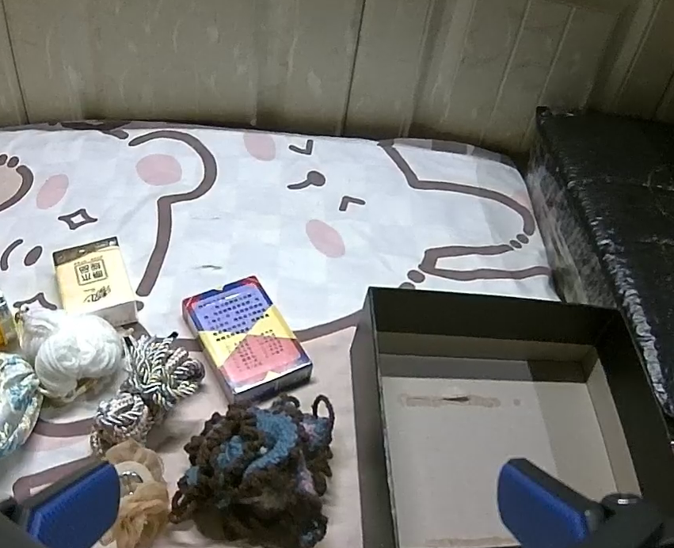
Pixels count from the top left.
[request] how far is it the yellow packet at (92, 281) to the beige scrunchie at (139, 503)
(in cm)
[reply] 18.4
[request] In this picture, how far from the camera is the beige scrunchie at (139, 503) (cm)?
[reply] 28.2
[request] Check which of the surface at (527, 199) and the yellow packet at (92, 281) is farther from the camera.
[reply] surface at (527, 199)
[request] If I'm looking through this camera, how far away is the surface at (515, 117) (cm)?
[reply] 60.2
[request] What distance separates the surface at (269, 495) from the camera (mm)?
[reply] 288
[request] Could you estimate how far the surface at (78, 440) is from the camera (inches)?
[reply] 13.5
